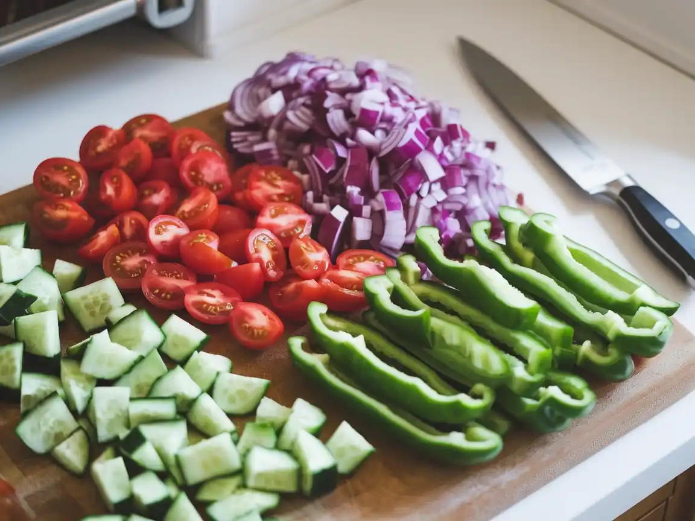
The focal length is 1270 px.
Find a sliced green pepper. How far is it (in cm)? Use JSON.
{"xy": [394, 417], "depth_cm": 55.2}
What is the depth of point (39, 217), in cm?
63.3
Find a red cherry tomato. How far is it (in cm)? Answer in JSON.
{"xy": [62, 221], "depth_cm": 62.9}
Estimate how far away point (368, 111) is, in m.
0.65
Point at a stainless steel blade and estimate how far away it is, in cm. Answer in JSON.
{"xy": [540, 122], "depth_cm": 72.3}
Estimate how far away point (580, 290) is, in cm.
59.3
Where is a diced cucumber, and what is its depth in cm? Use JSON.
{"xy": [315, 465], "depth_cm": 53.0}
